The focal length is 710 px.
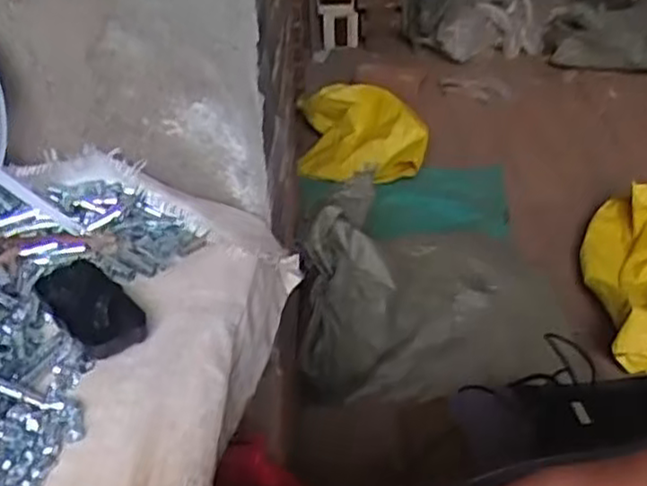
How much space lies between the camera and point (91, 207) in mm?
655

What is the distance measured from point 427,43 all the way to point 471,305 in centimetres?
146.8

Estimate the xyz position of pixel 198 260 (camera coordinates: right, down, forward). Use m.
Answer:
(-0.108, 0.015, 0.616)

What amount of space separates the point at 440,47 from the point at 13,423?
2.226 metres

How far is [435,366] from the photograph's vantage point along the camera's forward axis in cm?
128.3

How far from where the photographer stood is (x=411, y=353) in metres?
1.269

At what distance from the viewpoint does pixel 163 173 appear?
69.5 centimetres

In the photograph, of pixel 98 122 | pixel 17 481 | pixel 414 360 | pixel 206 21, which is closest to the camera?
pixel 17 481

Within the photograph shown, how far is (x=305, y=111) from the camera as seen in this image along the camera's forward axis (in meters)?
2.095

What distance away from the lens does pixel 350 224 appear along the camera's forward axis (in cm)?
127.6

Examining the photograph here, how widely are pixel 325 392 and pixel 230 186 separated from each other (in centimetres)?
63.2

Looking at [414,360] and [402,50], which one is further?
[402,50]

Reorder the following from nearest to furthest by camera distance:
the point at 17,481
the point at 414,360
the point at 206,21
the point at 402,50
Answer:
1. the point at 17,481
2. the point at 206,21
3. the point at 414,360
4. the point at 402,50

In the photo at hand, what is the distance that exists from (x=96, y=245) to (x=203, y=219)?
97 mm

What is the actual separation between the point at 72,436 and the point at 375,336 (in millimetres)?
812

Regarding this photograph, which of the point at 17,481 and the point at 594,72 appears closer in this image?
the point at 17,481

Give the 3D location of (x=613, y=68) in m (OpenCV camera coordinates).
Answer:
(0.963, -0.578, 2.334)

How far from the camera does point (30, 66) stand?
2.059 ft

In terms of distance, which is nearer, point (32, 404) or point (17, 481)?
point (17, 481)

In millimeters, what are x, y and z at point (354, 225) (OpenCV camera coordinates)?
(58, -31, 1294)

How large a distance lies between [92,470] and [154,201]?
27.0cm

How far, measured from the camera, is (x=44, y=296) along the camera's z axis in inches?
22.49

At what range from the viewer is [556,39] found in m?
2.396
